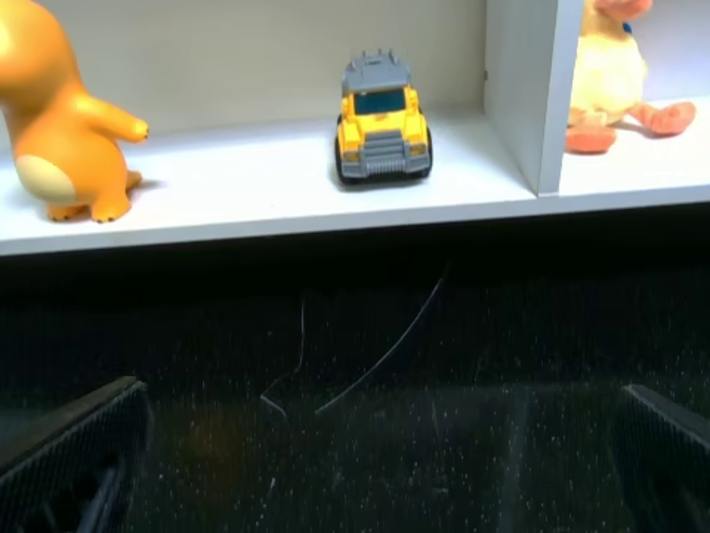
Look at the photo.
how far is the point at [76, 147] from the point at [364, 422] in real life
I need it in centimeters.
25
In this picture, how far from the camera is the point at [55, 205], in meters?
0.32
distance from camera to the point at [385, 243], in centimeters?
45
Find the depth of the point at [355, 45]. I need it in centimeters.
43
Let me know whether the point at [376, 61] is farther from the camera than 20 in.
no
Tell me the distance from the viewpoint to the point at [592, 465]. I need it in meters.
0.25
